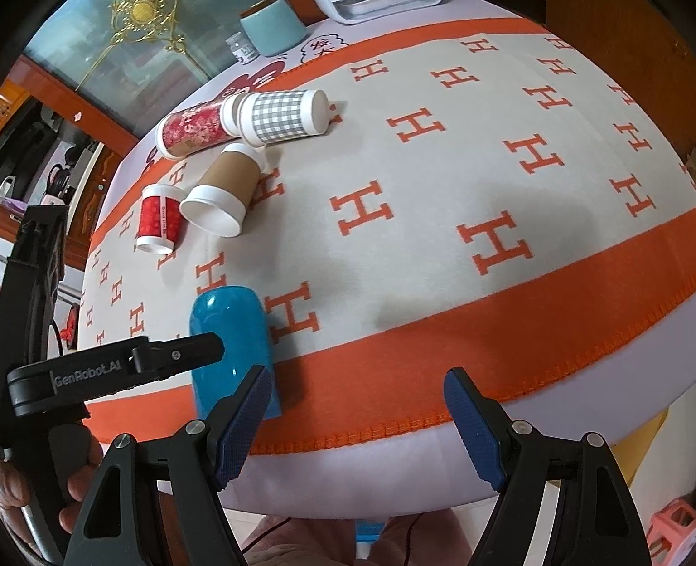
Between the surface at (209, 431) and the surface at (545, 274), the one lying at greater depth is the surface at (545, 274).
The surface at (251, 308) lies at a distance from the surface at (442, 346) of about 14.5 cm.
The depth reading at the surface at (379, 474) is 17.2 cm.
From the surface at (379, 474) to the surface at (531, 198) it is 25.5 cm.
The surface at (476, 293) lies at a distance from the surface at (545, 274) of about 6.0 cm.
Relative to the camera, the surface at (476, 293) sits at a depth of 18.8 cm.
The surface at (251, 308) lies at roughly 20.6 cm from the camera.
